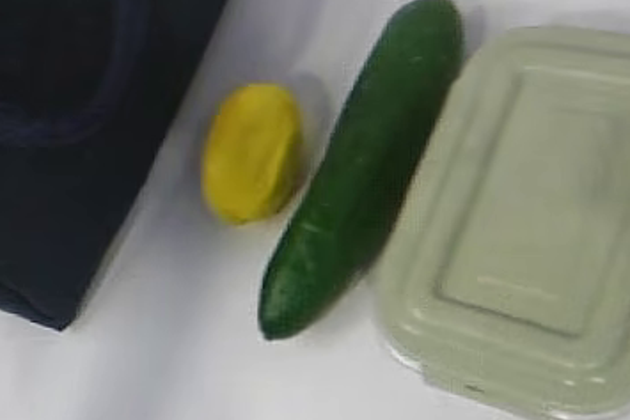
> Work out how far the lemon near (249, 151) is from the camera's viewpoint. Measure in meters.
Roughly 0.399 m.
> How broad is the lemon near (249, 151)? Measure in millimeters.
That'd be about 49 mm.
